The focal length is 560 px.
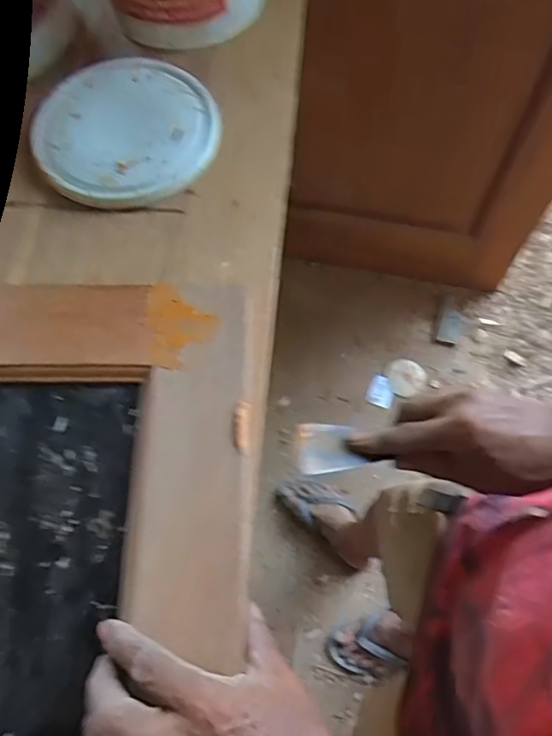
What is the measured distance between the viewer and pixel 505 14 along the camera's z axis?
87.2cm

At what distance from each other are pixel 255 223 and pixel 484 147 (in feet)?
2.780

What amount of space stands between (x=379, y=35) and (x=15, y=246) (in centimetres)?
77.8

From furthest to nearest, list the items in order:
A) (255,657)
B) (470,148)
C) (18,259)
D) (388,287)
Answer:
1. (388,287)
2. (470,148)
3. (18,259)
4. (255,657)

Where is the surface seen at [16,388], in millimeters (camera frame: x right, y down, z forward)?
(-199, 16, 430)

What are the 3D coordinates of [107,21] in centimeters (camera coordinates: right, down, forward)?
(-18.1, -37.3, 60.2)

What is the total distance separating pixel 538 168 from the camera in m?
1.200

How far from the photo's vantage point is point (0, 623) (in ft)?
1.219

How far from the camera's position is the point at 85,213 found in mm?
519

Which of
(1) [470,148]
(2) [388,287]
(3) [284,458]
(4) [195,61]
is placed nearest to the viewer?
(4) [195,61]

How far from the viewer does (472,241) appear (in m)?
1.344

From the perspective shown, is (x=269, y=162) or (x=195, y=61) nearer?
(x=269, y=162)

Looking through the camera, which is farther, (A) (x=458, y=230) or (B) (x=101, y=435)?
(A) (x=458, y=230)

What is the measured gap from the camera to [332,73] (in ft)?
3.520

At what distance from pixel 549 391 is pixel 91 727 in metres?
1.291

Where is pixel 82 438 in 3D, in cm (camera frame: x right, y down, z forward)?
(-14.4, 5.2, 41.6)

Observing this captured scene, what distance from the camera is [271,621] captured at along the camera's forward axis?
1.157 meters

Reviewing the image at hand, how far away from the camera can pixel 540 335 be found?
4.568 ft

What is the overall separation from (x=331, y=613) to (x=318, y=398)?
1.587 feet

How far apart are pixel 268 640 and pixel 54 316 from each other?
0.285 metres

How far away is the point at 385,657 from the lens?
3.652 ft

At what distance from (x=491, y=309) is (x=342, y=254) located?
413 mm

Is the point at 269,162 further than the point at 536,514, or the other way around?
the point at 269,162
